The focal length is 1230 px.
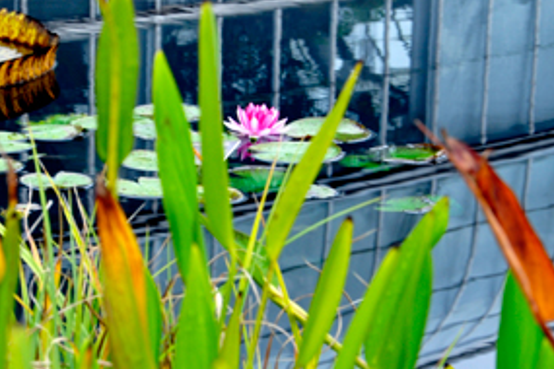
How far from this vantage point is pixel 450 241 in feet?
10.2

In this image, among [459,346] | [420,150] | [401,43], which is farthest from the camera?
[401,43]

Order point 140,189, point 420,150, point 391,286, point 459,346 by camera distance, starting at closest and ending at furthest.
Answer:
point 391,286, point 459,346, point 140,189, point 420,150

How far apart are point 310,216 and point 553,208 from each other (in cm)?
70

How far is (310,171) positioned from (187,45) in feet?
14.6

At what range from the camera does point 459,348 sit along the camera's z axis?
2.45 meters

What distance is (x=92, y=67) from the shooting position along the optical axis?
4.53 meters

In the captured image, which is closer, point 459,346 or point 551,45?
point 459,346

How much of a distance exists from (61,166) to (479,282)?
1.23m

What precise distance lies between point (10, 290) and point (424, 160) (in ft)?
10.1

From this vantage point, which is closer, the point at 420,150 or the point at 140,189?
the point at 140,189

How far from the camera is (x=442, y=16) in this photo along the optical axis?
221 inches

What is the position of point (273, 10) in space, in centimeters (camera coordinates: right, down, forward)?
(-2, -82, 584)

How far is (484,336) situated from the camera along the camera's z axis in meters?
2.51

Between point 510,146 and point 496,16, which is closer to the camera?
point 510,146

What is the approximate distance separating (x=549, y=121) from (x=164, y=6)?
7.27 feet

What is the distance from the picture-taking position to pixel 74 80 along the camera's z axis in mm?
4432

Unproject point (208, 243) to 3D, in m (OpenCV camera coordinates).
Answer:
(-0.16, 0.14, 2.82)

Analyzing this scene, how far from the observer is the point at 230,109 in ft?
13.5

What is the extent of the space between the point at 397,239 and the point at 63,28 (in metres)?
2.74

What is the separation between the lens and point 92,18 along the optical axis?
18.1 ft

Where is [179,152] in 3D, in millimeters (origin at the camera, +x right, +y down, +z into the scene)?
(-49, -16, 624)

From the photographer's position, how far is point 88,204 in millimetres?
3109
